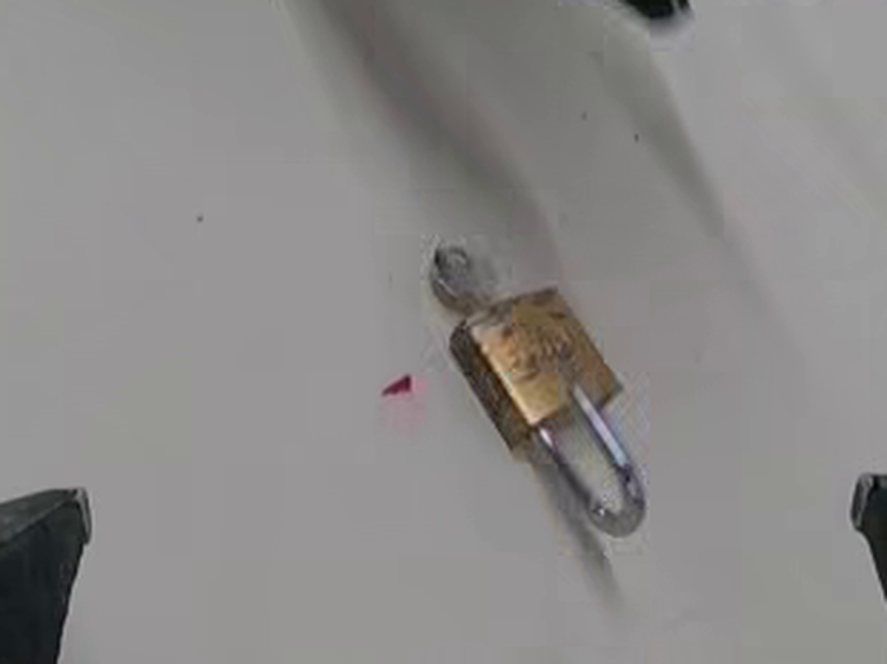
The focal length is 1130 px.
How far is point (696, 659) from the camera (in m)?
0.191
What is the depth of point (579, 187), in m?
0.237
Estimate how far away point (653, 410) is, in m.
0.215
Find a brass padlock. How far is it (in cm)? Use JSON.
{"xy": [536, 373], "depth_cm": 19.9}
